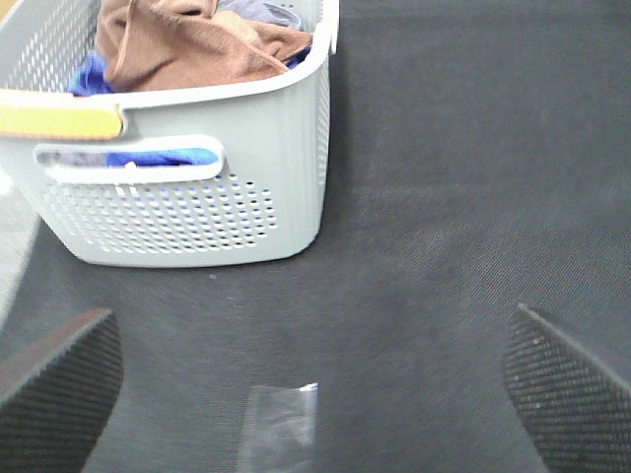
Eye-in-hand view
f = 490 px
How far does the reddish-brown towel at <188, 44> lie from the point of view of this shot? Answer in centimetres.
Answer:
45.6 centimetres.
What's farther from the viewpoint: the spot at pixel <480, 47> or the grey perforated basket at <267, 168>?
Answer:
The spot at pixel <480, 47>.
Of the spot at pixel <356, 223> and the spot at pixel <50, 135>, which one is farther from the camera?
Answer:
The spot at pixel <356, 223>.
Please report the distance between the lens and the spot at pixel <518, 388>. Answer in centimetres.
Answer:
11.6 centimetres.
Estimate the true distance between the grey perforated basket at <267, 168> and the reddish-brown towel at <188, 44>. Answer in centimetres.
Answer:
19.7 centimetres.
